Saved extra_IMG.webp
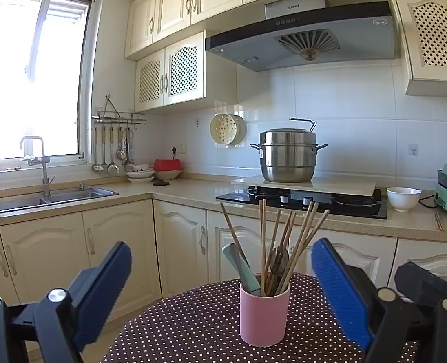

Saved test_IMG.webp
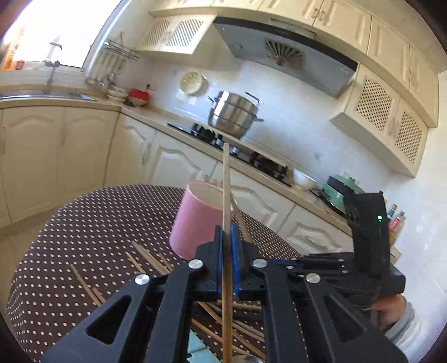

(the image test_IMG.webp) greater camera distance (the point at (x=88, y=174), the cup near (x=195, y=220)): The point at (x=88, y=174)
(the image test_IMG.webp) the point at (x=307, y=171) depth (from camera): 1189 mm
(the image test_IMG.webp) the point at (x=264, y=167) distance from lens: 926 mm
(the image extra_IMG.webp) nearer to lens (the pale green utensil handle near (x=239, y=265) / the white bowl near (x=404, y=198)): The pale green utensil handle
